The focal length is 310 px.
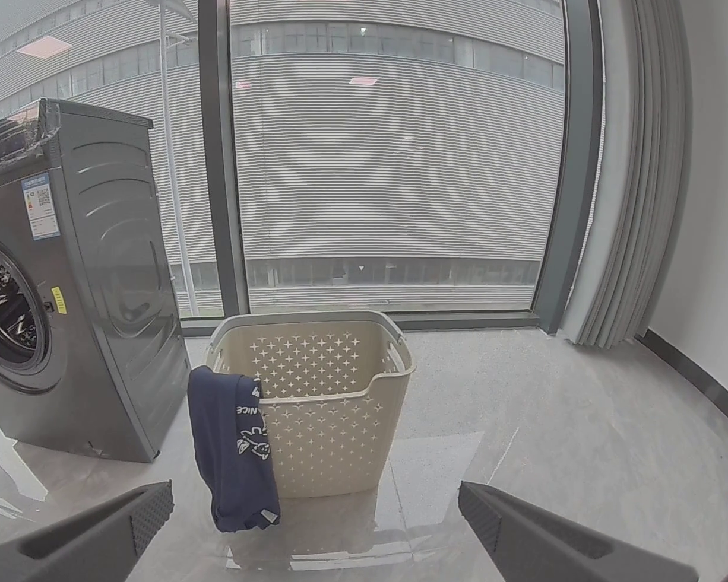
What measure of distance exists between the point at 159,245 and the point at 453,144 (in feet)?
3.748

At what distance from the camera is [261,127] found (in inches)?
41.95

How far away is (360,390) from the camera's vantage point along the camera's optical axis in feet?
2.517

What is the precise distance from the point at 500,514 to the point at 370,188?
124.6 cm

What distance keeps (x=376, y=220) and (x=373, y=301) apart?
36.4 centimetres

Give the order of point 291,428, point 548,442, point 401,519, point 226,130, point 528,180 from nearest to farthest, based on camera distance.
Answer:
point 291,428 → point 401,519 → point 548,442 → point 226,130 → point 528,180

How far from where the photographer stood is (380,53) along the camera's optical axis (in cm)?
104.3

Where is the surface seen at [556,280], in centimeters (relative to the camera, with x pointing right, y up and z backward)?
(93.0, 6.7, -140.9)

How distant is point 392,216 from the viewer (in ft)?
4.221

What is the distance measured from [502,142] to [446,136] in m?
0.260

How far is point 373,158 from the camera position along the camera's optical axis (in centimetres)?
118.8

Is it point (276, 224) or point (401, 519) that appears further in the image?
point (276, 224)

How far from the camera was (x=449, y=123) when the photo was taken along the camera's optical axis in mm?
1185

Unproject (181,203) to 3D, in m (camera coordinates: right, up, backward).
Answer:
(-0.697, 0.363, -1.062)

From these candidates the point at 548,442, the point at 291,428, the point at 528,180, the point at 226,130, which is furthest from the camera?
the point at 528,180

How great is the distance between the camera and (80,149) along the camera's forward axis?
0.390 m

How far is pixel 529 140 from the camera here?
4.135ft

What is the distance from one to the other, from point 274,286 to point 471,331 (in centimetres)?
93.2

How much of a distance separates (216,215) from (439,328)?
41.83 inches

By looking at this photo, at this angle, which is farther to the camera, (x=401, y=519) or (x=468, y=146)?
(x=468, y=146)

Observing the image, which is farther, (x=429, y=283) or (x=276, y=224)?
(x=429, y=283)

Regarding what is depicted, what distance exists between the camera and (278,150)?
110.9cm

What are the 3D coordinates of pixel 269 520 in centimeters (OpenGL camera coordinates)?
(-16.6, -43.9, -47.1)
